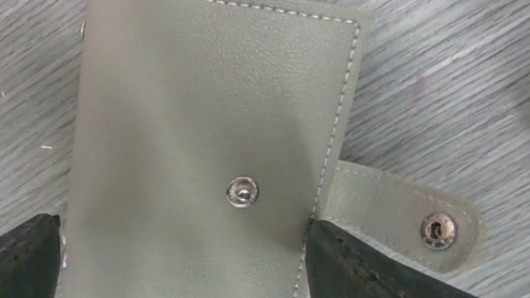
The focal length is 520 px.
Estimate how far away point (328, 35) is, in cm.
13.0
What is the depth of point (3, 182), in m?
0.174
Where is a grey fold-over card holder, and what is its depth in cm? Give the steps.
Location: (220, 75)
Edge pixels: (74, 147), (331, 183)
Apparent span = √((331 - 74)² + (183 - 147)²) = 260 px
True span ≈ 7.1 cm
Distance from the camera = focal length × true span / apparent span = 520 × 7.1 / 260 = 14.2 cm
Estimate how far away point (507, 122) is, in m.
0.160
